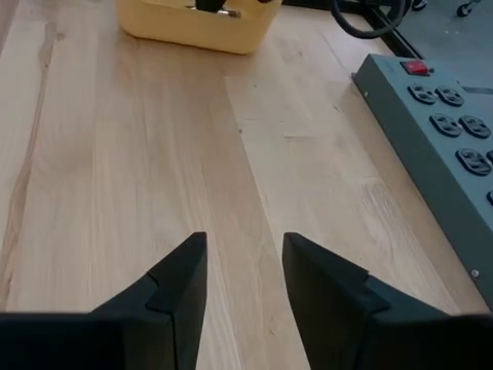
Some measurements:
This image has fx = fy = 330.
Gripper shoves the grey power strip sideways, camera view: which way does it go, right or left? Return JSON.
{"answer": "right"}

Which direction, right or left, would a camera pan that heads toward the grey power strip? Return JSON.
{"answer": "right"}

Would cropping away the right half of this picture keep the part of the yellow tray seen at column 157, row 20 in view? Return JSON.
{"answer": "yes"}

